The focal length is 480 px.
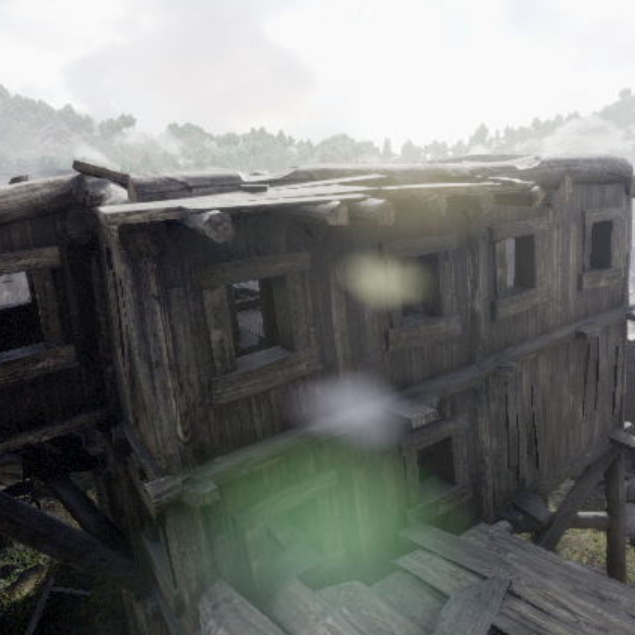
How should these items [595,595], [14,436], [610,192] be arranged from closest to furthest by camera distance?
[595,595] → [14,436] → [610,192]

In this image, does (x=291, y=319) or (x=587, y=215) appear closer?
(x=291, y=319)

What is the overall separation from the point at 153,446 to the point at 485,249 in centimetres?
520

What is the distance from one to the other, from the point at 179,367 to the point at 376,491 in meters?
3.27

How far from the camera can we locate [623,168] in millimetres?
8491

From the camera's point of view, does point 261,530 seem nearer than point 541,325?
Yes

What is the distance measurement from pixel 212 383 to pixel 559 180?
6.34 meters

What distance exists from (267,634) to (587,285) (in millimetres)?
7553

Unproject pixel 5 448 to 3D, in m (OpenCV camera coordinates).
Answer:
(-3.69, 1.58, 6.16)

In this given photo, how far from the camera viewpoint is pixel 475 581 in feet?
16.6

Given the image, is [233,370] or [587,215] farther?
[587,215]

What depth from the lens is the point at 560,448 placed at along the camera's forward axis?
28.7 ft

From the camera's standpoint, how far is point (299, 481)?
584cm

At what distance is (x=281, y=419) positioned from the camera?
18.5 feet

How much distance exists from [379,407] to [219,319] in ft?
7.89

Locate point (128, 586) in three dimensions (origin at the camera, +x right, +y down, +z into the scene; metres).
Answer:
(-2.73, 3.95, 7.26)

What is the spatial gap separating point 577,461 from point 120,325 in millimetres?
8612

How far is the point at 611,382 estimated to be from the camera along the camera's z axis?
31.2 ft

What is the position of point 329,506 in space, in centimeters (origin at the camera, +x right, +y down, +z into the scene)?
(18, 241, 605)

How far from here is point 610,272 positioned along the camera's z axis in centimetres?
869

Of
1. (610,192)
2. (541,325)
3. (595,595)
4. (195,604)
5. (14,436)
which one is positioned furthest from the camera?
(610,192)

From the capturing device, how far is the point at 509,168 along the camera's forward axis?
7.06 m

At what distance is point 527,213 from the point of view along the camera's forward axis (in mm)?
7405
